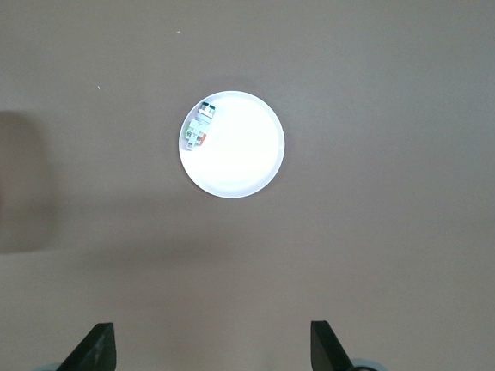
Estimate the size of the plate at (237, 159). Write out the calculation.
Actual size: about 18.5 cm
Opposite edges: (231, 91), (231, 197)
Size in the image = 197 - 91 = 106 px
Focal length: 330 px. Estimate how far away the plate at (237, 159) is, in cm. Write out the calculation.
Depth = focal length * actual size / size in the image = 330 * 18.5 / 106 = 57.6 cm
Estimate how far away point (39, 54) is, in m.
0.564
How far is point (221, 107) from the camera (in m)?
0.579
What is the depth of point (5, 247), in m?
0.622
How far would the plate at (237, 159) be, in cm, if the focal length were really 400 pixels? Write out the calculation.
Depth = focal length * actual size / size in the image = 400 * 18.5 / 106 = 69.8 cm
